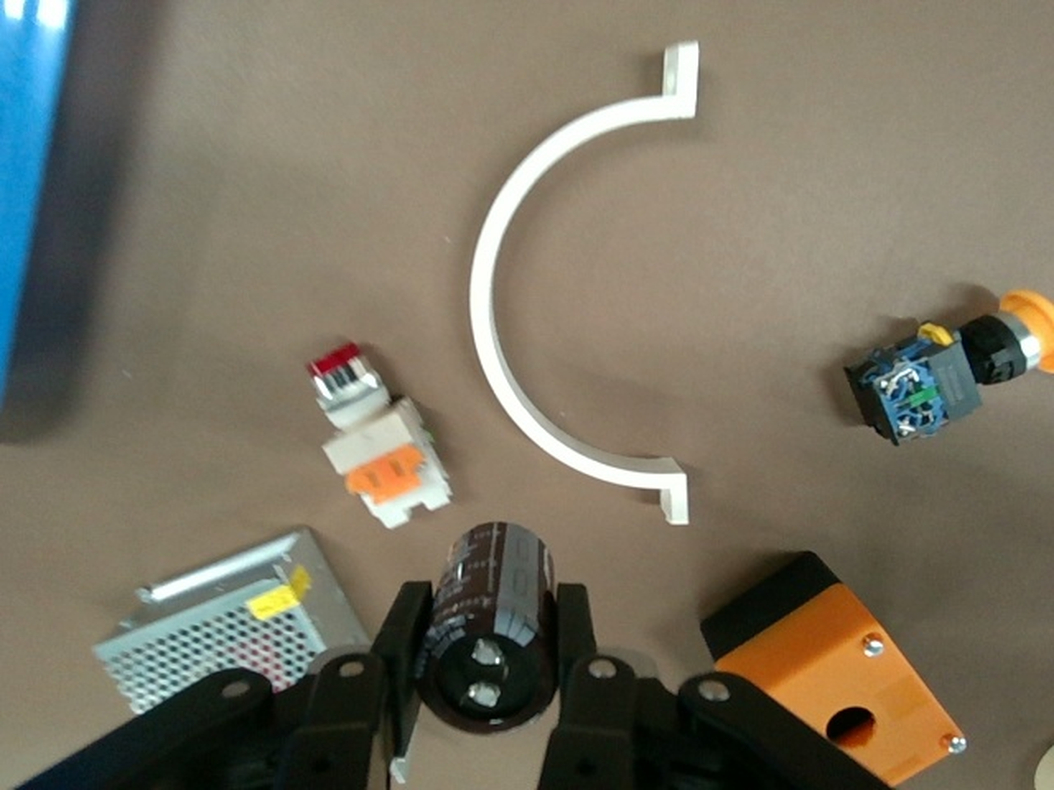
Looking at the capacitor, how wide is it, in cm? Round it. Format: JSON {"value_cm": 3}
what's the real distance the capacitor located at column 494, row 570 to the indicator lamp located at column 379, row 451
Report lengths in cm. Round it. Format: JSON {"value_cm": 13}
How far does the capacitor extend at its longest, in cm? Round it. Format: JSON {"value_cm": 5}
